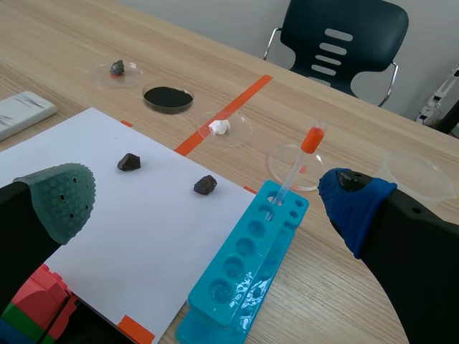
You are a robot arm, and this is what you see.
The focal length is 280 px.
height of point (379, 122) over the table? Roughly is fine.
0mm
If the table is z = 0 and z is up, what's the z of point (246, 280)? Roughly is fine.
72mm
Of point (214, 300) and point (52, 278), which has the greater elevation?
point (214, 300)
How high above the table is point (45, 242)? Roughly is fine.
200mm
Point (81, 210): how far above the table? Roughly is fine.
196mm
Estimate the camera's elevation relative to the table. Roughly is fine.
290mm
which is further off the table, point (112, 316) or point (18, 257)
point (18, 257)
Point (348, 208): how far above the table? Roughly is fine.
216mm
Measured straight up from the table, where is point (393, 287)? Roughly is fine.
215mm
